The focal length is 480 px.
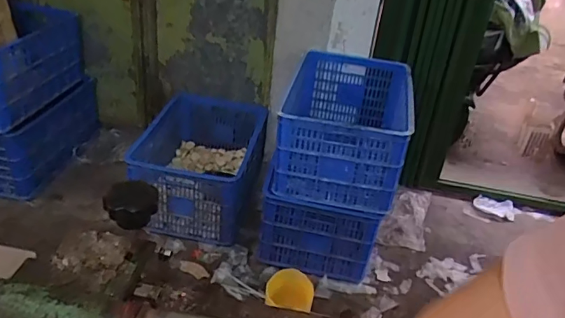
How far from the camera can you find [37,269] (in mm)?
441

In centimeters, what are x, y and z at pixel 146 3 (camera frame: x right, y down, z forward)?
(-54.5, -62.2, 193.6)

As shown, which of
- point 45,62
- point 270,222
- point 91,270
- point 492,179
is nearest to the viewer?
point 91,270

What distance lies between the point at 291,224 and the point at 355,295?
0.336m

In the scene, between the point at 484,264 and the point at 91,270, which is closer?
the point at 91,270

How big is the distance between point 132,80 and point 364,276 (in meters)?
1.306

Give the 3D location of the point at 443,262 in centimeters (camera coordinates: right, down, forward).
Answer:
(63.3, 40.8, 190.0)

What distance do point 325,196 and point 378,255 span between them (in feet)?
1.361

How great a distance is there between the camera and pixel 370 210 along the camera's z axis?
1579 millimetres

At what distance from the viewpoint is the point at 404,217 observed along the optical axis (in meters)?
2.003

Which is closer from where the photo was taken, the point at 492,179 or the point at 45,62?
the point at 45,62

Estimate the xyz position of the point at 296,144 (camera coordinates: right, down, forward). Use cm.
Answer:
(4.4, -4.4, 148.8)

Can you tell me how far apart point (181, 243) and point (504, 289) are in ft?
5.047

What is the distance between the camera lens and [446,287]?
5.851 feet

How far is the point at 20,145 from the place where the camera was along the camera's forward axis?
1.829m

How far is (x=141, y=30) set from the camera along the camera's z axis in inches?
79.53

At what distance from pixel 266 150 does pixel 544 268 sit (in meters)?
1.894

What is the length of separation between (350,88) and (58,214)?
50.07 inches

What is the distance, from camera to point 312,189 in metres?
1.592

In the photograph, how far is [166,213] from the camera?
1767mm

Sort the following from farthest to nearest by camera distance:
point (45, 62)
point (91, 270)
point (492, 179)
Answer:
1. point (492, 179)
2. point (45, 62)
3. point (91, 270)

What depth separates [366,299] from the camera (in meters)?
1.667

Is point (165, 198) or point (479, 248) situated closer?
point (165, 198)
